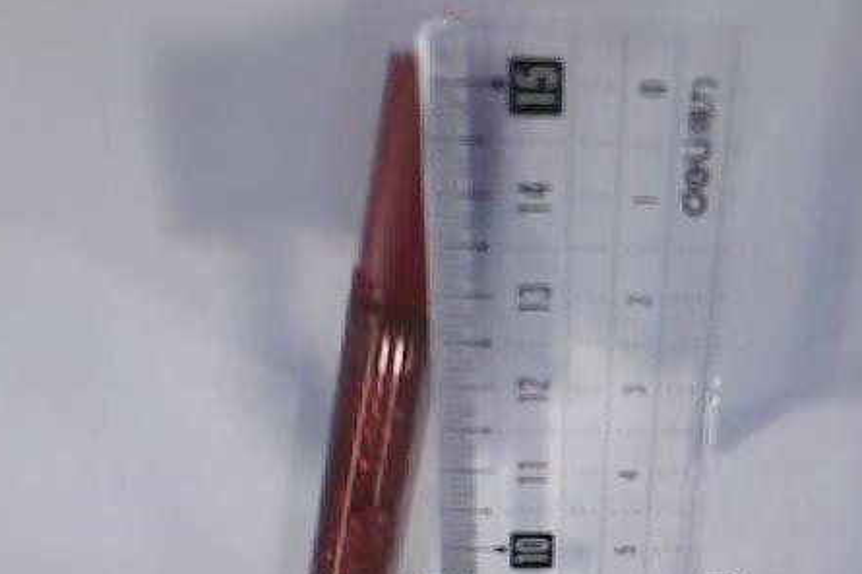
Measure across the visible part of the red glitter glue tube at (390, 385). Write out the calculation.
Physical span ≈ 1.2 cm
Edges: (340, 378), (418, 389)
Span in the image = sqrt((418 - 340)^2 + (389 - 378)^2) = 79 px
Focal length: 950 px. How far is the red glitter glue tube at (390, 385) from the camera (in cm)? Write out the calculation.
Depth = focal length * physical span / span in the image = 950 * 1.2 / 79 = 14.4 cm
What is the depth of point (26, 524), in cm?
17.4
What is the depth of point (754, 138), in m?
0.140
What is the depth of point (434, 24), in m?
0.136
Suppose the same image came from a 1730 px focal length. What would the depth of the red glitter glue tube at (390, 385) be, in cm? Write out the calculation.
Depth = focal length * physical span / span in the image = 1730 * 1.2 / 79 = 26.3 cm
